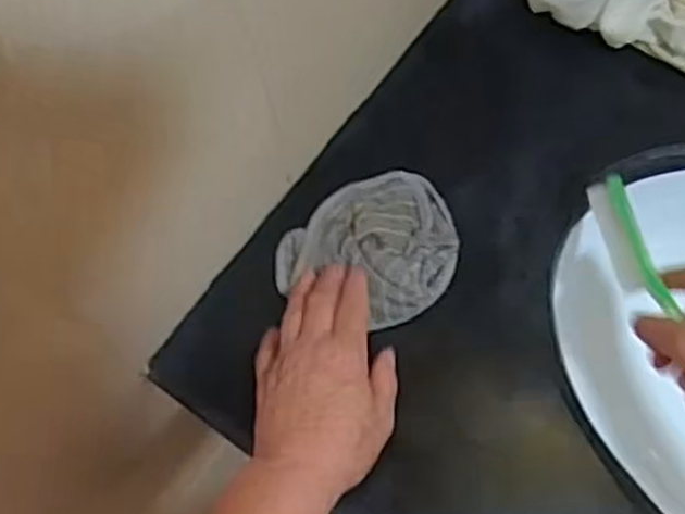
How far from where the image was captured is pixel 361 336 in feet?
1.667

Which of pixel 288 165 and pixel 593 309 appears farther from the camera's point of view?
pixel 593 309

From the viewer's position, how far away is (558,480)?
528 mm

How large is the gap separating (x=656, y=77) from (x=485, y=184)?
6.32 inches

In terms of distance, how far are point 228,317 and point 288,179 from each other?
10.8 cm

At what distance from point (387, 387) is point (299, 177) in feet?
0.578

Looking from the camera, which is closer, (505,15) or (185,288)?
(185,288)

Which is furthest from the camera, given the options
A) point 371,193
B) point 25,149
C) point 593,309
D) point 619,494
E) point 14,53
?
point 593,309

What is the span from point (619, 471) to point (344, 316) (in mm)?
205

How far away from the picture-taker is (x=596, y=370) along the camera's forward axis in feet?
2.170

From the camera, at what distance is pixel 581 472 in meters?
0.529

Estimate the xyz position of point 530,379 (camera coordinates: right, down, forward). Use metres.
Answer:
(0.126, 0.082, 0.551)

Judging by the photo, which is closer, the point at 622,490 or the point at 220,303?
the point at 622,490

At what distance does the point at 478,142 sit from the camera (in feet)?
2.011

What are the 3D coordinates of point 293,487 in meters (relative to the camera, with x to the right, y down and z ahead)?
(-0.025, 0.119, 0.427)

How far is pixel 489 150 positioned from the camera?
61.0cm

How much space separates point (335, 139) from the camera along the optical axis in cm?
62.1

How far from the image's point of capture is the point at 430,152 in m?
0.611

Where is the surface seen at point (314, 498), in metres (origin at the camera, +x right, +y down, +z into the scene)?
(-0.014, 0.126, 0.431)

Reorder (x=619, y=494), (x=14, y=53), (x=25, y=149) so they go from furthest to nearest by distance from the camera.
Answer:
(x=619, y=494) > (x=25, y=149) > (x=14, y=53)

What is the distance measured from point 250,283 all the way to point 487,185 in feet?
0.610

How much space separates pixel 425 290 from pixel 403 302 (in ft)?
0.057

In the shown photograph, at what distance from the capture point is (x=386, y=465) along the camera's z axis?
1.738ft
